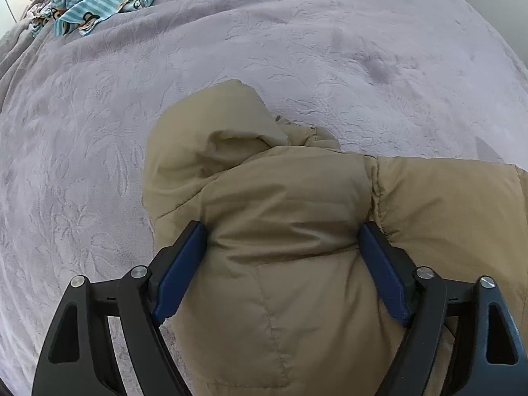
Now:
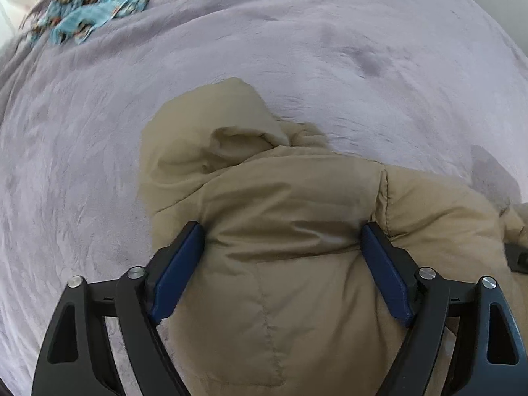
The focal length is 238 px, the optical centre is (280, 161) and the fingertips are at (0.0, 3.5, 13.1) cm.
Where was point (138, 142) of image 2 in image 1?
[144, 140]
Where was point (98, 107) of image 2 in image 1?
[102, 102]
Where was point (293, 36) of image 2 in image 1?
[303, 39]
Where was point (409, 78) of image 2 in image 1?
[417, 87]
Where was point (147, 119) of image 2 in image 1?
[153, 117]
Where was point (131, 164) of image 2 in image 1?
[135, 163]
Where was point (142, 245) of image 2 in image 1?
[144, 245]
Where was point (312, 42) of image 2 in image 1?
[322, 47]
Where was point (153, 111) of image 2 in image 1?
[159, 109]
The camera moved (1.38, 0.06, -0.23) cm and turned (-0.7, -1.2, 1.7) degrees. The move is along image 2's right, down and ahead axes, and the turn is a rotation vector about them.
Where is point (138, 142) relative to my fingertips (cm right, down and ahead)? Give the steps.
Match in image 1: (144, 140)
Lens distortion: too large to triangulate
Depth ≈ 20.5 cm
Right of the camera ≈ -14.1 cm
Down from the camera ≈ -1.9 cm
Offset = (right, down, depth) - fingertips = (-14.1, -1.9, 20.5) - (0.0, 3.5, 13.1) = (-14.1, -5.4, 7.4) cm
Between the fingers? no
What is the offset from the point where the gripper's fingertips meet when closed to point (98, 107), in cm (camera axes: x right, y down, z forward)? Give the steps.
Match in image 1: (102, 102)
Lens distortion: too large to triangulate
Depth ≈ 22.3 cm
Right of the camera ≈ -22.4 cm
Down from the camera ≈ -6.6 cm
Offset = (right, down, depth) - fingertips = (-22.4, -6.6, 22.3) - (0.0, 3.5, 13.1) = (-22.4, -10.1, 9.2) cm
Between the fingers? no
